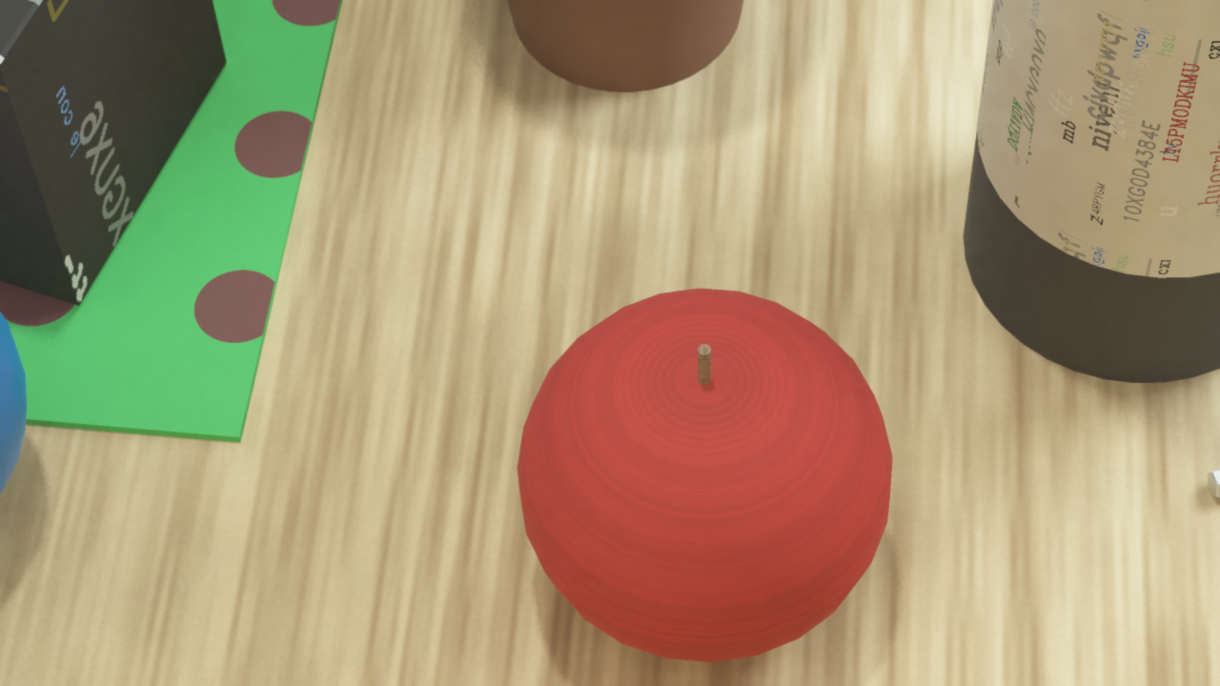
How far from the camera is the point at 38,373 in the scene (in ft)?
1.991

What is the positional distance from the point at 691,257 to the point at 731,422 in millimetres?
112

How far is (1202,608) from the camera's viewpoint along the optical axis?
567 mm

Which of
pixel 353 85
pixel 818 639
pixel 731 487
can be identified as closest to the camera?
pixel 731 487

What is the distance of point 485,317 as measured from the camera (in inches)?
24.20

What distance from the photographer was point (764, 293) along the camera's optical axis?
2.021 ft

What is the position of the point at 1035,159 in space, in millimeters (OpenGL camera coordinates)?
(87, 38, -557)

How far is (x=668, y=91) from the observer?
650 millimetres

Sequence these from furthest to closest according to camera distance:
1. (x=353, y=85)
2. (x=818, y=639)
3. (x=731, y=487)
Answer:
(x=353, y=85), (x=818, y=639), (x=731, y=487)

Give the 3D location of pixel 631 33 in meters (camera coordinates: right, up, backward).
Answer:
(0.005, 0.072, -0.629)

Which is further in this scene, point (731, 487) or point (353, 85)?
point (353, 85)

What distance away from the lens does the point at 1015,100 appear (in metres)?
0.552

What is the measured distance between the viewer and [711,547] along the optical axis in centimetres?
51.3

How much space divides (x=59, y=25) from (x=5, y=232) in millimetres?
57

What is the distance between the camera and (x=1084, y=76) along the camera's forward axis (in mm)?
526

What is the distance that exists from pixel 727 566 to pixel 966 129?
16.8 centimetres

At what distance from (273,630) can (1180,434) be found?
20.0 centimetres

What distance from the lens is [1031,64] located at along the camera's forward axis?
53.8 centimetres

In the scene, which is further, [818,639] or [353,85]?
[353,85]

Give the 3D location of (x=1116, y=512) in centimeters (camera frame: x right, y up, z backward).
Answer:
(10.8, -3.6, -58.1)

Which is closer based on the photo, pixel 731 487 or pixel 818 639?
pixel 731 487

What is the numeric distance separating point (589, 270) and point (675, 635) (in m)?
0.120

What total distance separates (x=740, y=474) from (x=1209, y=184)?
0.113 metres
